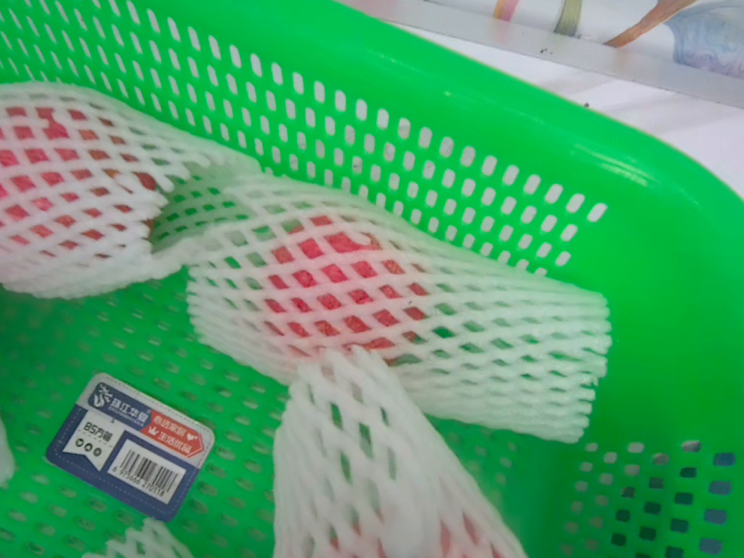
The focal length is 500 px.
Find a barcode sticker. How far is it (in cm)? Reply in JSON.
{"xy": [130, 444], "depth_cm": 19.0}
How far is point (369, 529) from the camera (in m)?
0.100
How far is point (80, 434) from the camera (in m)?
0.190
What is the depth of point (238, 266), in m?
0.167
